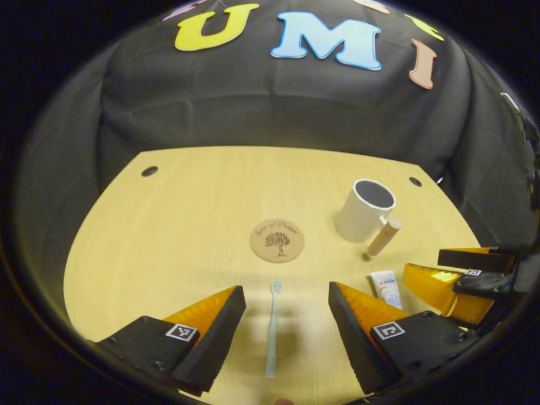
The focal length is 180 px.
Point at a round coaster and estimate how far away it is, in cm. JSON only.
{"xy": [275, 237], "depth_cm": 30.8}
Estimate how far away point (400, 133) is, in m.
0.580
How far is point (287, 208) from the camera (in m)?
0.367
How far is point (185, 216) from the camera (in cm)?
31.8
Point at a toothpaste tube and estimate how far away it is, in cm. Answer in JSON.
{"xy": [383, 277], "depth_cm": 24.2}
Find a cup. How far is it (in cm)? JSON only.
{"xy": [360, 208], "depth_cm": 27.0}
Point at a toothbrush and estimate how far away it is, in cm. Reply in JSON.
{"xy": [278, 288], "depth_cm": 24.1}
